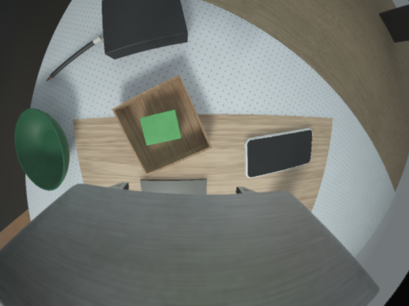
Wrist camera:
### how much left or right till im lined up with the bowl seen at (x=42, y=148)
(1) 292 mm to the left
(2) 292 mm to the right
1

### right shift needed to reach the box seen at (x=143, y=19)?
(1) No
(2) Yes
1

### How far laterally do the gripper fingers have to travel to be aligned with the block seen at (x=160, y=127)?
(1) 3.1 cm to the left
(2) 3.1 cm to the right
1

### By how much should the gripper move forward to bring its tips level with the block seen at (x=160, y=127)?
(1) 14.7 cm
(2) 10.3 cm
2

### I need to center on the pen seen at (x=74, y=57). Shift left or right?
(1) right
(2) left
2

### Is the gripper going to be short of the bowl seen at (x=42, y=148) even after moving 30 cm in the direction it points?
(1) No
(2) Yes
1

